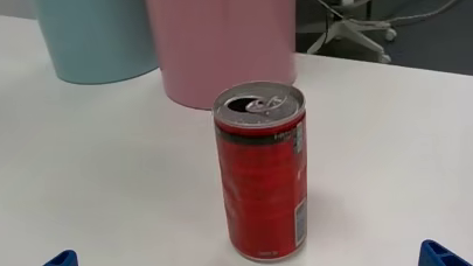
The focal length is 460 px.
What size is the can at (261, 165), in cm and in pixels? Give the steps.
True span ~ 11.0 cm
Edge pixels: (258, 82), (265, 260)
Span in the image = sqrt((265 - 258)**2 + (260 - 82)**2) = 178 px
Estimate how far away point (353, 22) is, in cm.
266.9
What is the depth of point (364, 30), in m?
2.867
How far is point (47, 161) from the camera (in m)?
0.409
